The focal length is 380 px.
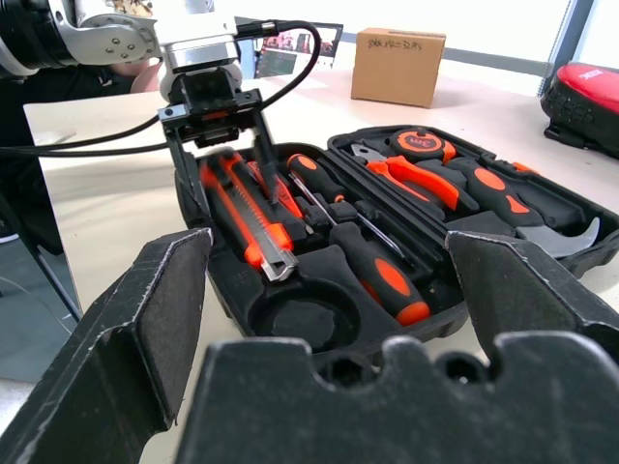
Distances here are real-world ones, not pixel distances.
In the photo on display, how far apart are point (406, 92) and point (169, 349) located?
0.620 metres

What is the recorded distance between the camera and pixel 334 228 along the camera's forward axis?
0.857 feet

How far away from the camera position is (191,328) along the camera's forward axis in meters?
0.080

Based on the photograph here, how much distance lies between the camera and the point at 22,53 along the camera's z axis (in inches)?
11.35

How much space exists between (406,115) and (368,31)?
0.488 ft

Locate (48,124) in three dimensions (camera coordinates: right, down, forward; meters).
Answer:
(-0.337, -0.139, 0.499)

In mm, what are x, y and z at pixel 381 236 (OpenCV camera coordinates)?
(53, 5, 264)

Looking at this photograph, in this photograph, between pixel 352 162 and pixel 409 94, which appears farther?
pixel 409 94

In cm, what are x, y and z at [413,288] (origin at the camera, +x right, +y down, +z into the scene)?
(6.2, 3.4, 21.7)

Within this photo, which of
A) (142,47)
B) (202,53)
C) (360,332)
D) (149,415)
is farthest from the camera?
(142,47)

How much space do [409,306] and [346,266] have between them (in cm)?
4.4

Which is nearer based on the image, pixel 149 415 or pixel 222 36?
pixel 149 415

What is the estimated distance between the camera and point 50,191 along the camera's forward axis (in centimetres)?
34.8

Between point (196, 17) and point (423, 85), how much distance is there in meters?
0.450

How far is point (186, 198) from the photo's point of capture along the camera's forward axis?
27.9 centimetres

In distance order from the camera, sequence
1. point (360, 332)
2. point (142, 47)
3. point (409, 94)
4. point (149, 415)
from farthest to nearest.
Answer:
point (409, 94), point (142, 47), point (360, 332), point (149, 415)

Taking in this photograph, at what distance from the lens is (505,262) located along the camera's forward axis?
0.075 m

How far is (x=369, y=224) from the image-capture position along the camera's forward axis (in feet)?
0.900

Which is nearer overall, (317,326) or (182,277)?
(182,277)

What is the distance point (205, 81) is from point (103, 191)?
16.7 centimetres

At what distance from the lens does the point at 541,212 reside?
11.43 inches

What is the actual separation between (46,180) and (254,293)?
0.914 feet

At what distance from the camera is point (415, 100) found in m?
0.610
